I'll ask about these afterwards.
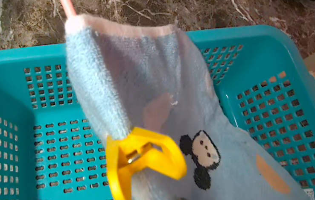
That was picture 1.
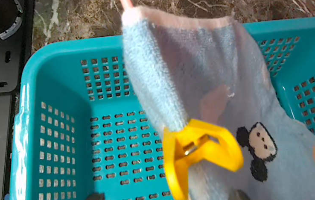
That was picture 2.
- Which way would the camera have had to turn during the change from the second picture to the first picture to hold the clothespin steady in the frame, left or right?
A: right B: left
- B: left
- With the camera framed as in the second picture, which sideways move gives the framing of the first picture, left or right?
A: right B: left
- A: right
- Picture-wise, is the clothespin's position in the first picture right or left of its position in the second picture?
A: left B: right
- A: left
